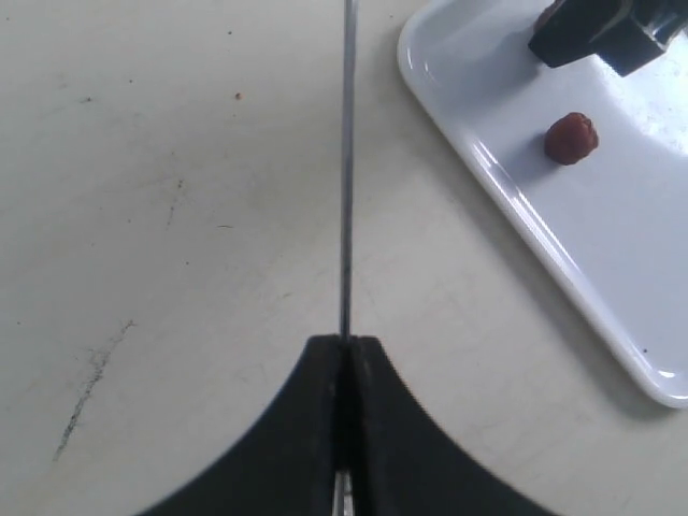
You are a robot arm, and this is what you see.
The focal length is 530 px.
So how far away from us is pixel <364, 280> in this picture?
I'd estimate 27.2 cm.
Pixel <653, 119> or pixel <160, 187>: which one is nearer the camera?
Pixel <160, 187> is closer.
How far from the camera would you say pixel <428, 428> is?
8.0 cm from the camera.
